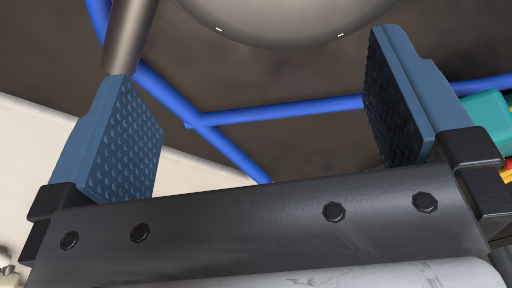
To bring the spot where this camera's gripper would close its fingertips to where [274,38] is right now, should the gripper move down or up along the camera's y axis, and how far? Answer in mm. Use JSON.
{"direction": "up", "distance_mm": 50}

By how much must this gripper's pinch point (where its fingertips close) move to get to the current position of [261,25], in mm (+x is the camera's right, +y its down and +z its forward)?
(6, -55, 73)

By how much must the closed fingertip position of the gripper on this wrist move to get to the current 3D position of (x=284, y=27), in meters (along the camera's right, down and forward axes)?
(0.021, -0.055, 0.075)

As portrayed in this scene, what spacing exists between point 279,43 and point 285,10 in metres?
0.03

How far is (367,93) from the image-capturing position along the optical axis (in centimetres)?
12.3

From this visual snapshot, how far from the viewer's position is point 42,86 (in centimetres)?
28.9

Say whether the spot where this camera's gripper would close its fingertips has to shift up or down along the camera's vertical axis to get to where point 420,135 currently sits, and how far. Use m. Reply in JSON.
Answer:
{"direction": "down", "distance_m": 0.022}

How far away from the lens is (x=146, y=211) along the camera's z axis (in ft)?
0.23

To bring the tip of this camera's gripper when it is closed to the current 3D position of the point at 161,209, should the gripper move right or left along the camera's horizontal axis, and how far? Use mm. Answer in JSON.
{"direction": "left", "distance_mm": 20}

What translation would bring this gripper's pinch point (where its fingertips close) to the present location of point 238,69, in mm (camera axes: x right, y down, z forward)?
(-14, -45, 150)

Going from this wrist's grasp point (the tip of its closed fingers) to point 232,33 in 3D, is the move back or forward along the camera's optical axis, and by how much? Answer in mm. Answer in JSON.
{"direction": "forward", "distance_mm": 80}

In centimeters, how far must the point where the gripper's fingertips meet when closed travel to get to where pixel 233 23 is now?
9.2

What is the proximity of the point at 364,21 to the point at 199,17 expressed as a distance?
11.2cm

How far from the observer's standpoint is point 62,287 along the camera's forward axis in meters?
0.06

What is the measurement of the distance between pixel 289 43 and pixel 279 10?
2.8 cm

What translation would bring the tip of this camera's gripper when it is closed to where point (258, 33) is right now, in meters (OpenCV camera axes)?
(0.004, -0.052, 0.078)

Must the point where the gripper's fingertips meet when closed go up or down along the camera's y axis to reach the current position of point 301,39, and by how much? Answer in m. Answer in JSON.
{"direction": "up", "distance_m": 0.050}

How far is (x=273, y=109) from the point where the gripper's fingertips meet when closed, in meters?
0.18

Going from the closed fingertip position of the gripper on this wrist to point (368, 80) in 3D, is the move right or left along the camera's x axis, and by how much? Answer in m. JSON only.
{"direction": "right", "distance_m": 0.046}

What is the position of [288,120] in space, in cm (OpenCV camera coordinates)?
(3.6, -2.6, 33.7)
